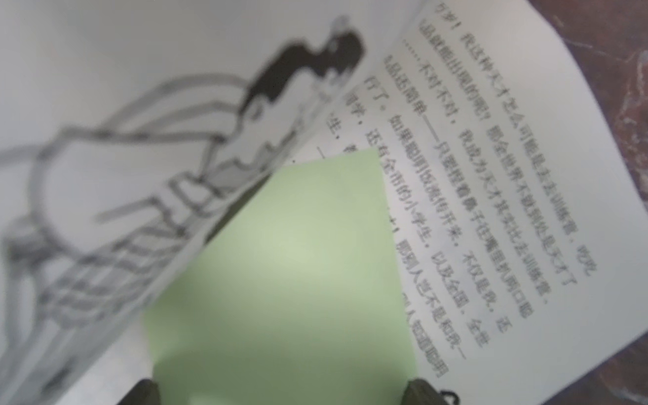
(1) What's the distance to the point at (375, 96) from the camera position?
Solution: 10.4 centimetres
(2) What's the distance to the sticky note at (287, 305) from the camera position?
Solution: 10.0 centimetres
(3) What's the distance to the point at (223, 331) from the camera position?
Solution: 9.6 centimetres
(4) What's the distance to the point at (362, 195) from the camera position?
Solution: 10.3 centimetres
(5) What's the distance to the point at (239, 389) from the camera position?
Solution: 9.6 centimetres
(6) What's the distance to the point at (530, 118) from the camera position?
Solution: 11.5 centimetres
